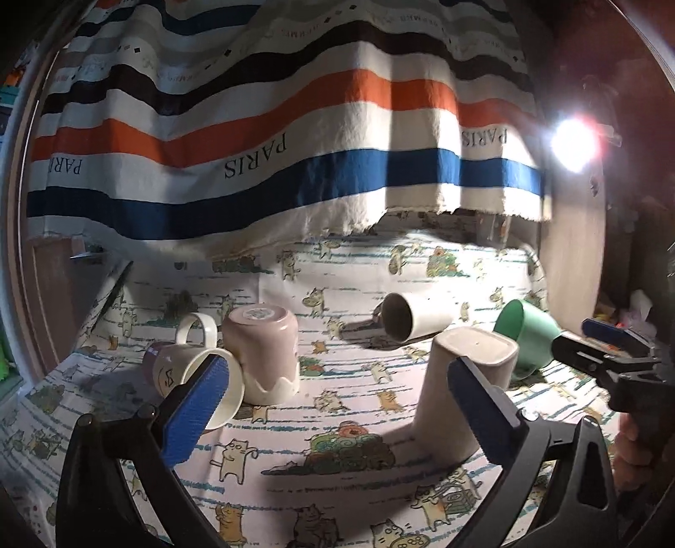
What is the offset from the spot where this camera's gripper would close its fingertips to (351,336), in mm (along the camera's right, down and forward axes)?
(26, 58, 298)

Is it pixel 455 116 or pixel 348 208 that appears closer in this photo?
pixel 348 208

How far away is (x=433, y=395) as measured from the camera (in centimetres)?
17.4

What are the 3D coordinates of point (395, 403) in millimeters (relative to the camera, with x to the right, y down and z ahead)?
(65, 134, 259)

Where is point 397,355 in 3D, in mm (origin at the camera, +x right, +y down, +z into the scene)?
(90, 109, 365)

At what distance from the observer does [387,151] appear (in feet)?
1.294

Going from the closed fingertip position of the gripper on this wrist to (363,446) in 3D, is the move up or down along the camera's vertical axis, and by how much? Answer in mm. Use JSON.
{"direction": "down", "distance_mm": 113}

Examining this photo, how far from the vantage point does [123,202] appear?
0.959 ft

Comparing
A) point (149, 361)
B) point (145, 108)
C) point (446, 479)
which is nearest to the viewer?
point (446, 479)

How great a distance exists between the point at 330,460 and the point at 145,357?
0.724 ft

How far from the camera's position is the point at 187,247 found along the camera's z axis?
13.53 inches

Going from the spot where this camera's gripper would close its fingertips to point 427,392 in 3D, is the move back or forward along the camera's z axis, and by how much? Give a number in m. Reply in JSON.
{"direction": "forward", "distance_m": 0.050}

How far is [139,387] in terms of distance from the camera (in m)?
0.235

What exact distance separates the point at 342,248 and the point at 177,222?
0.285m

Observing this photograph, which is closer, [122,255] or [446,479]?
[446,479]

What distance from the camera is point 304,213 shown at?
336 mm

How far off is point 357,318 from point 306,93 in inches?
15.40

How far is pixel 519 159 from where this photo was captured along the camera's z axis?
393mm

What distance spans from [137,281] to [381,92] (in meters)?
0.544

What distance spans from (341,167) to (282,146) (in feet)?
0.321

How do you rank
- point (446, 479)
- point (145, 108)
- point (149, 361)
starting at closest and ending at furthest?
point (446, 479), point (149, 361), point (145, 108)

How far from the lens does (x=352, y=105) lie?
0.309m

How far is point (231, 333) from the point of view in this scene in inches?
9.29

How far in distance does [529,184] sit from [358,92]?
1.312 ft

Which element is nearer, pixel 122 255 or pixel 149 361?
pixel 149 361

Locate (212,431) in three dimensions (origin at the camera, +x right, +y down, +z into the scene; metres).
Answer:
(-0.119, 0.144, 0.199)

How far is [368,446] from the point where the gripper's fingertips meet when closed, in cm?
13.4
